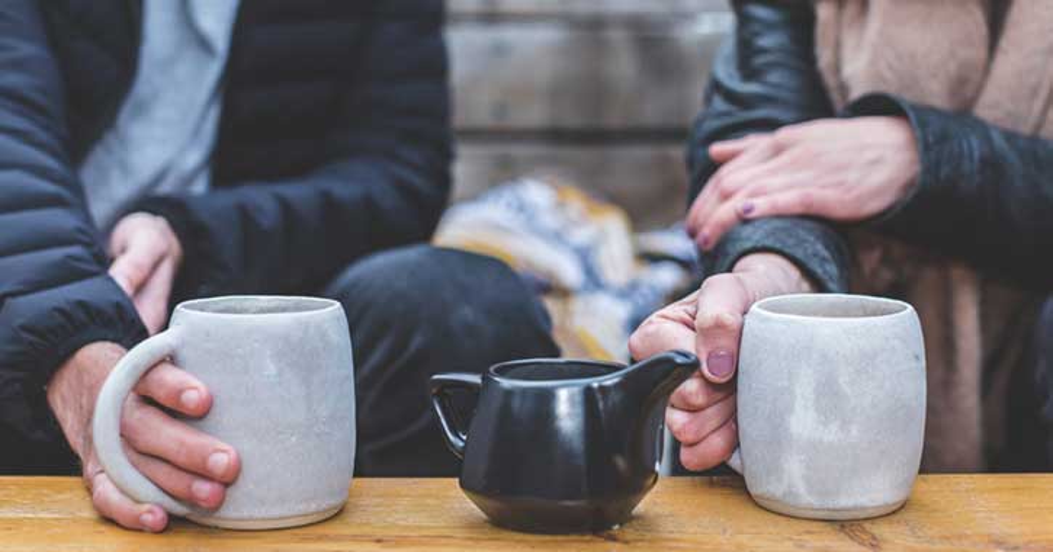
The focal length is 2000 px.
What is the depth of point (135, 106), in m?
1.416
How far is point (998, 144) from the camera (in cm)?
124.5
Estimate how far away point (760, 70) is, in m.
1.409
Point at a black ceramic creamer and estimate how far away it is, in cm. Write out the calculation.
Position in the image: (562, 439)
Endpoints: (461, 456), (696, 369)
Apparent span = √((696 − 461)² + (456 − 369)²) = 251 px
Real span ≈ 11.7 cm
Depth = focal length × real span ÷ apparent span = 2000 × 11.7 ÷ 251 = 93.2 cm
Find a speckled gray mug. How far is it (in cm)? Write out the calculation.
Position in the image: (253, 407)
Endpoints: (116, 366), (352, 436)
Apparent span = √((352 − 116)² + (436 − 366)²) = 246 px
Real span ≈ 11.6 cm
Depth = focal length × real span ÷ apparent span = 2000 × 11.6 ÷ 246 = 94.3 cm
